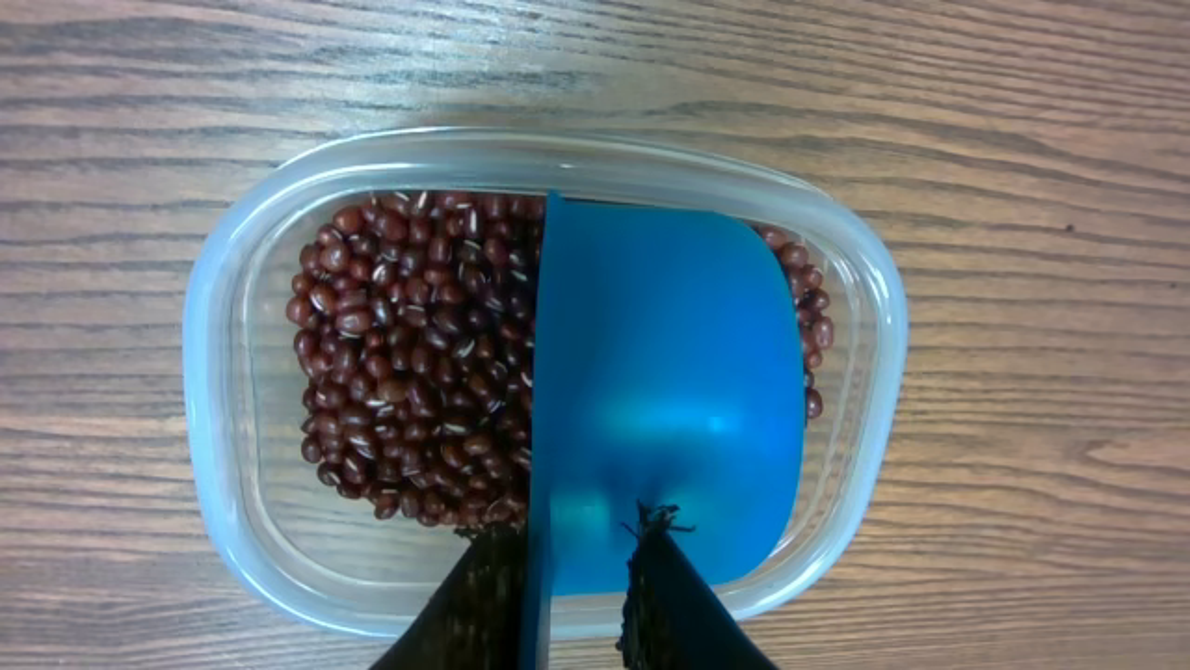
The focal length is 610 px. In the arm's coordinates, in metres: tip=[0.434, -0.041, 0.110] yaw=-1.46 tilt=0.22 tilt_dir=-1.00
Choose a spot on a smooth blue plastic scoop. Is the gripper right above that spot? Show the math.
Smooth blue plastic scoop: pixel (661, 373)
Where the gripper would land: (587, 547)
Gap right in the image ~ 0.014 m
Gap up in the image ~ 0.025 m
Image right, in the arm's axes = (cos(yaw), sin(yaw)) = (cos(-1.46), sin(-1.46)) = (0.111, -0.994)
Image up, in the arm's axes = (-sin(yaw), cos(yaw)) = (0.994, 0.111)
Move = gap right * image right + gap up * image up = 0.014 * (0.111, -0.994) + 0.025 * (0.994, 0.111) = (0.026, -0.011) m
New position = tip + move = (0.434, -0.041) + (0.026, -0.011) = (0.460, -0.052) m
Distance to move = sqrt(0.026**2 + (-0.011)**2) = 0.028 m
Lined up (within 0.02 m)? 0.028 >= 0.02, so no
